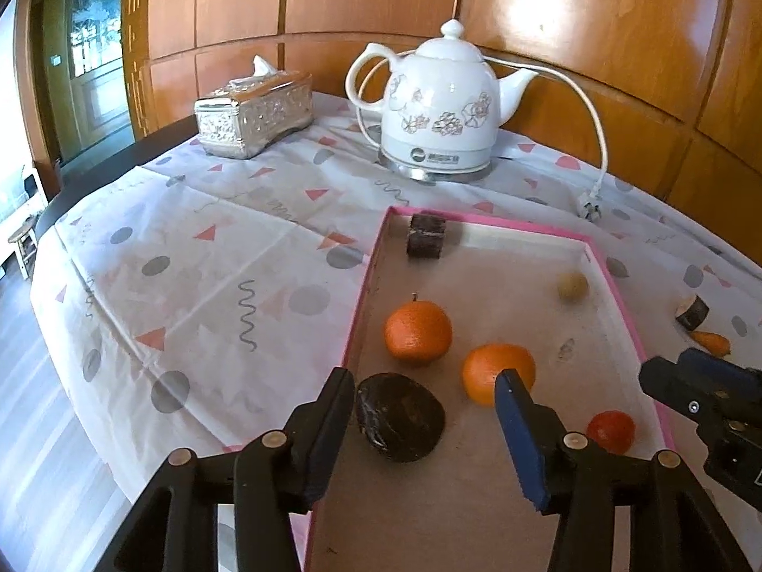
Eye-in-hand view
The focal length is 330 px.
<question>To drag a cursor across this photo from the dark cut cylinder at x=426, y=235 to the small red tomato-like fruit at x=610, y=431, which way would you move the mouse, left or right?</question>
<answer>right</answer>
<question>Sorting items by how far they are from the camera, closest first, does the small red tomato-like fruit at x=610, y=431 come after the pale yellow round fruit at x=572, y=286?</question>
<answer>no</answer>
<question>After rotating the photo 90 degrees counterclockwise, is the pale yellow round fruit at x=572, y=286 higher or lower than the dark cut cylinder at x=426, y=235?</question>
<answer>higher</answer>
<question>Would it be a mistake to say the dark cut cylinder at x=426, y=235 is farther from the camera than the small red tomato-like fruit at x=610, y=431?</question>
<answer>no</answer>
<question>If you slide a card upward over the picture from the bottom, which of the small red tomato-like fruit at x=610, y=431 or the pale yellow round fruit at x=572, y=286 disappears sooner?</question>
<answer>the small red tomato-like fruit</answer>
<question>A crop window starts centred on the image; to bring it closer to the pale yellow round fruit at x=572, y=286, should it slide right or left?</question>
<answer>right</answer>
